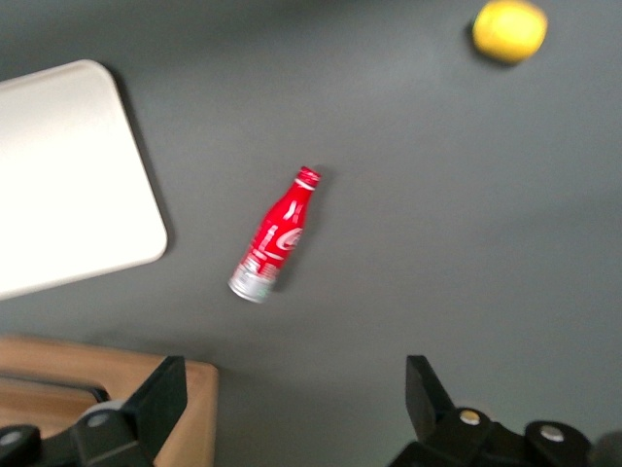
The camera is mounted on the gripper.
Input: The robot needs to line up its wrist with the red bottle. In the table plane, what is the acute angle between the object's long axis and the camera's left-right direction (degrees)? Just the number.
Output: 60
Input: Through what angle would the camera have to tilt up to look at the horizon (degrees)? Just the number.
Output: 77
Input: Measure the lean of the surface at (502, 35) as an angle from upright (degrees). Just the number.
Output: 42
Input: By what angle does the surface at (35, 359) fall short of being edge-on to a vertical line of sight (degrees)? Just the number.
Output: 1
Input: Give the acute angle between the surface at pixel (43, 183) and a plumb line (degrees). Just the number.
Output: 90
